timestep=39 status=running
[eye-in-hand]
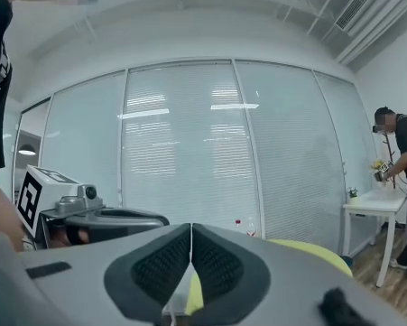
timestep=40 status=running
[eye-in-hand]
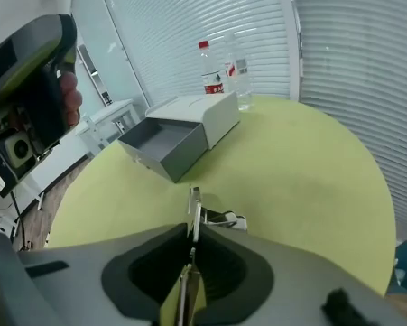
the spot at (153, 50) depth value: 67.0 cm
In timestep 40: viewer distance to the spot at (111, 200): 26.1 cm
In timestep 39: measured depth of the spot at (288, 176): 111.3 cm
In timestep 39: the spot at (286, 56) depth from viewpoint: 129.7 cm
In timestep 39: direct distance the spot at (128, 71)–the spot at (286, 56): 186.3 cm
